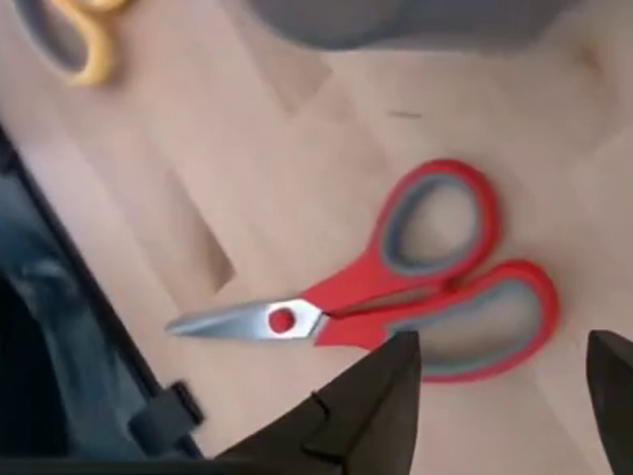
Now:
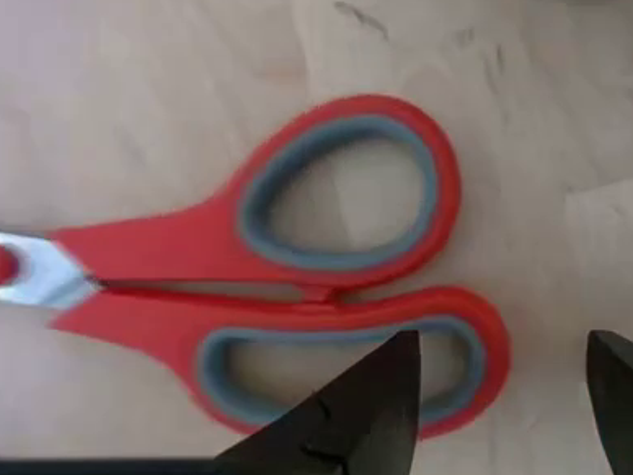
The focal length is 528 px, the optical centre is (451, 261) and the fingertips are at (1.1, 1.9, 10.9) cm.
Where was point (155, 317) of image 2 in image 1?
[360, 326]
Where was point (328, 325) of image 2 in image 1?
[451, 301]
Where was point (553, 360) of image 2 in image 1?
[595, 285]
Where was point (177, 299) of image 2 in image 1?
[368, 313]
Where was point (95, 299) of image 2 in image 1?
[329, 325]
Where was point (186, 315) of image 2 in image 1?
[375, 321]
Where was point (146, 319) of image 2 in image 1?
[356, 328]
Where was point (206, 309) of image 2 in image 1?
[384, 314]
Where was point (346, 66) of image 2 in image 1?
[407, 146]
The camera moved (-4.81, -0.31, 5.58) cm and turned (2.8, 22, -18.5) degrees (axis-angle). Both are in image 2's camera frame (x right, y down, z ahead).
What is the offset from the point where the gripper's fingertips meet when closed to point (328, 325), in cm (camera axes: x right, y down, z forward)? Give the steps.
Same point in image 1: (451, 301)
Lens distortion: small
Without the rotation = (451, 301) rotated by (-2.8, -22, 18.5) degrees = (222, 294)
Disparity in x = 222 − 328 = -106 px
Pixels from centre = 222 − 451 = -229 px
Depth = (focal length × move right − pixels from centre × move ahead) ÷ disparity = (528 × (-4.81) − (-229) × 5.58) ÷ (-106) = (-2539.68 − (-1277.82)) ÷ (-106) = -1261.86 ÷ (-106) = 11.9 cm
Right of the camera = (x − centre x) × depth ÷ focal length = (328 − 451) × 11.9 ÷ 528 = -2.8 cm
Down from the camera = (y − centre y) × depth ÷ focal length = (325 − 261) × 11.9 ÷ 528 = 1.4 cm
Offset = (right, down, depth) − fingertips = (-2.8, 1.4, 11.9) − (1.1, 1.9, 10.9) = (-3.9, -0.5, 1.0) cm
Would the fingertips close on that exact spot? maybe
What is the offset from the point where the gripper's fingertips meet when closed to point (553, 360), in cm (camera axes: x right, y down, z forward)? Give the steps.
Same point in image 1: (595, 285)
Lens distortion: small
Without the rotation = (595, 285) rotated by (-2.8, -22, 18.5) degrees = (373, 321)
Disparity in x = 373 − 553 = -180 px
Pixels from centre = 373 − 451 = -78 px
Depth = (focal length × move right − pixels from centre × move ahead) ÷ disparity = (528 × (-4.81) − (-78) × 5.58) ÷ (-180) = (-2539.68 − (-435.24)) ÷ (-180) = -2104.44 ÷ (-180) = 11.7 cm
Right of the camera = (x − centre x) × depth ÷ focal length = (553 − 451) × 11.7 ÷ 528 = 2.3 cm
Down from the camera = (y − centre y) × depth ÷ focal length = (360 − 261) × 11.7 ÷ 528 = 2.2 cm
Offset = (right, down, depth) − fingertips = (2.3, 2.2, 11.7) − (1.1, 1.9, 10.9) = (1.2, 0.3, 0.8) cm
Would the fingertips close on that exact spot? maybe
